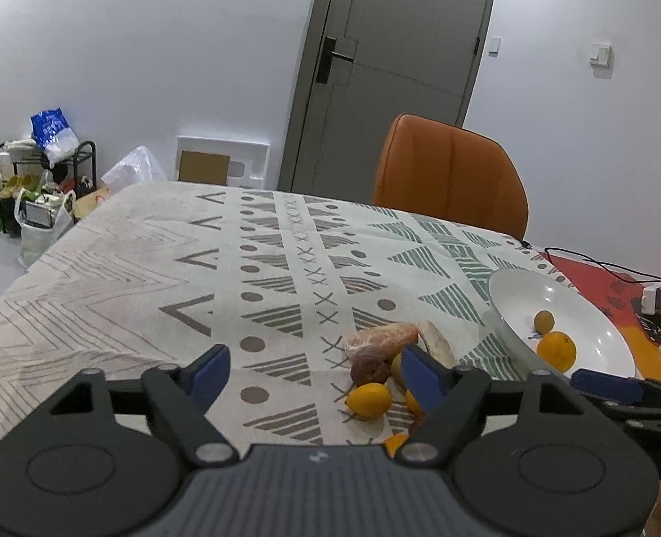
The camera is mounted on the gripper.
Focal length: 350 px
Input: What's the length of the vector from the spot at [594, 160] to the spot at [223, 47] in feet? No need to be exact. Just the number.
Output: 5
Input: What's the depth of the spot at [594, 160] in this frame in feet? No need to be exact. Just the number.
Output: 3
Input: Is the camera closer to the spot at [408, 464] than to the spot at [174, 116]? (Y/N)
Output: Y
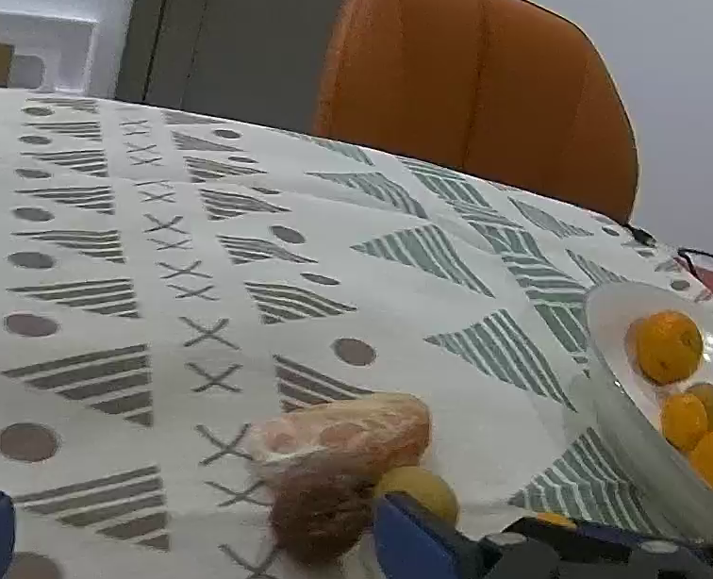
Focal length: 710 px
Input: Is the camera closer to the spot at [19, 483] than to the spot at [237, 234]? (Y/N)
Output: Y
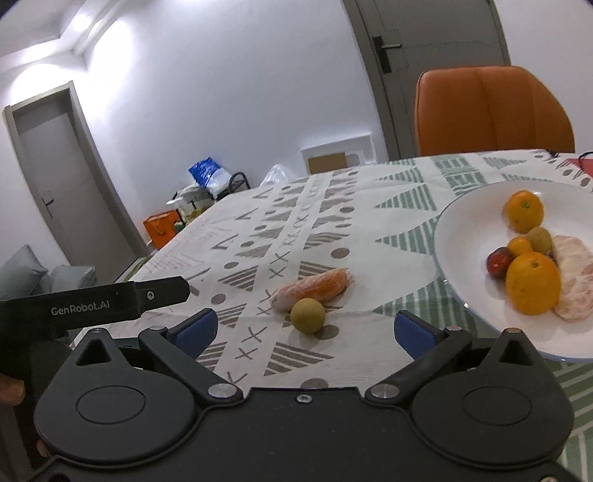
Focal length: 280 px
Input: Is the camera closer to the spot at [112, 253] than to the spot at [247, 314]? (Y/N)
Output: N
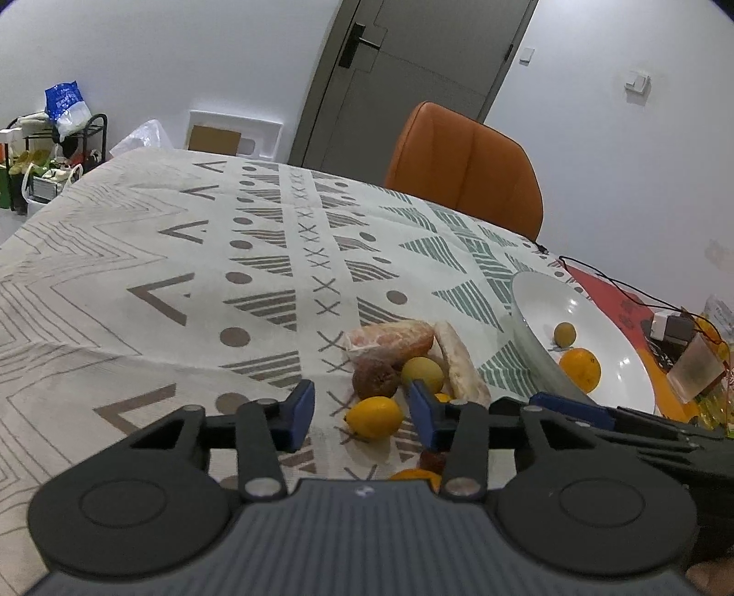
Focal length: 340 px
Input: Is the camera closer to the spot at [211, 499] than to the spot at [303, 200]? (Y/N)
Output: Y
